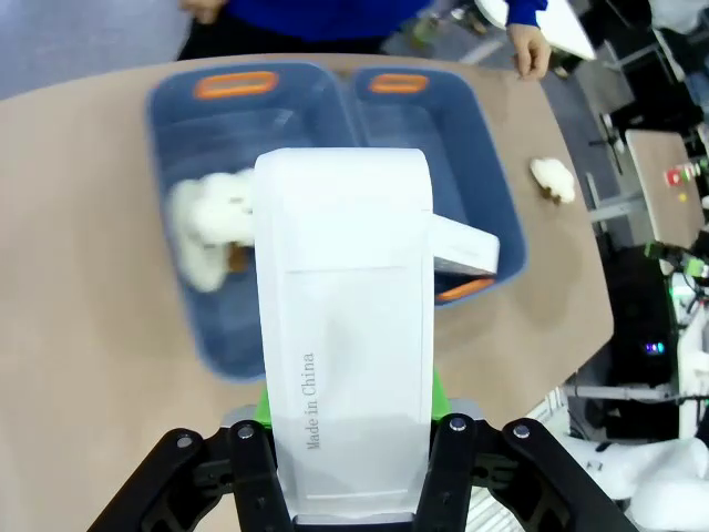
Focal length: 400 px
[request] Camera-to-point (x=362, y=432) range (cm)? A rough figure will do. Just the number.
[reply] 10
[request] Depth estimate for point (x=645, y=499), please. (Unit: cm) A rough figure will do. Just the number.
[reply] 49
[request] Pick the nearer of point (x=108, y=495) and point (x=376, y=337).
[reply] point (x=376, y=337)
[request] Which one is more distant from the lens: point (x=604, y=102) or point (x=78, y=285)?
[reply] point (x=604, y=102)
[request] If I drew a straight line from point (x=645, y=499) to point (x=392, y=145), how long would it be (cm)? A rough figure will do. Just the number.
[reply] 73
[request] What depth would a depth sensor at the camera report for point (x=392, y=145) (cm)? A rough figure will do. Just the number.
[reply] 52
